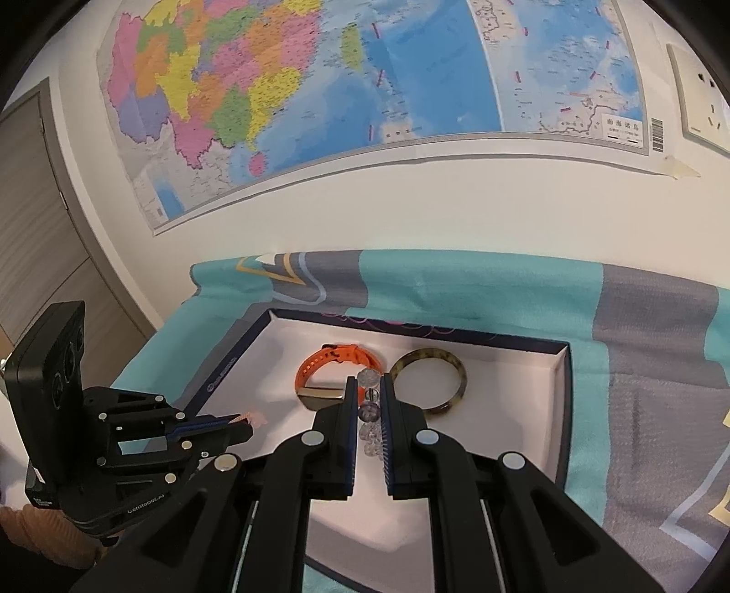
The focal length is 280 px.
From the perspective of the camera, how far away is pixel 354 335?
0.260 m

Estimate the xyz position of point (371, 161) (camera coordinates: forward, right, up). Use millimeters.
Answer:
(238, 4, 147)

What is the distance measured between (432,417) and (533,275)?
155mm

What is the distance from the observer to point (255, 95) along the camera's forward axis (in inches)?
8.73

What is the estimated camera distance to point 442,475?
0.062 metres

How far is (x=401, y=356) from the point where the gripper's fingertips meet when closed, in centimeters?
9.9

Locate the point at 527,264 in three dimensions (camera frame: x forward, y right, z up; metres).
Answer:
(0.223, 0.148, 0.047)

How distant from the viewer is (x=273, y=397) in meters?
0.242

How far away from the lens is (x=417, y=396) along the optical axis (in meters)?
0.204

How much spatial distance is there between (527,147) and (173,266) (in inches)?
31.70

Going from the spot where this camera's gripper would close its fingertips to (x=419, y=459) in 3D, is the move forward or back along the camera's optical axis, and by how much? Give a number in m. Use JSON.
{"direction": "back", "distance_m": 0.055}

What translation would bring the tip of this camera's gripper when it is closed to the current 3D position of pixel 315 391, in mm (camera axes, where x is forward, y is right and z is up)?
(74, -40, -21)

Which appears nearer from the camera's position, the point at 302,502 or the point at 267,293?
the point at 302,502

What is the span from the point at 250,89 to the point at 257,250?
250mm

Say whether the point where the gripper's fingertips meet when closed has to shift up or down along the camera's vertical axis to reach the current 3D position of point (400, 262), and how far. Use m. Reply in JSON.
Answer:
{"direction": "up", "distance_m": 0.091}

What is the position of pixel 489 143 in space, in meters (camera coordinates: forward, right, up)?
(0.180, 0.100, 0.140)

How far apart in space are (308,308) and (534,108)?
0.341 m

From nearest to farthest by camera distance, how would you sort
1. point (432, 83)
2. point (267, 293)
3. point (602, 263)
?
point (432, 83), point (602, 263), point (267, 293)

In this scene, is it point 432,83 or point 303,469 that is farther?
point 432,83

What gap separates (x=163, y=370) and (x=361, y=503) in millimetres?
351

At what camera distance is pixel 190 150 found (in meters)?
0.315

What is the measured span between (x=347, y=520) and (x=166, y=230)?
2.232 feet

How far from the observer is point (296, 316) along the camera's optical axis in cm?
29.0

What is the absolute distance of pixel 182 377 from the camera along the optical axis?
307 mm

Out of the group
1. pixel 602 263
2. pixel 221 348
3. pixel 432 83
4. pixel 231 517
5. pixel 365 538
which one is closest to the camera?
pixel 231 517

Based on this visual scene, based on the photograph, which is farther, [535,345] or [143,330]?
[143,330]

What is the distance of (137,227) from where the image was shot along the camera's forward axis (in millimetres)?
609
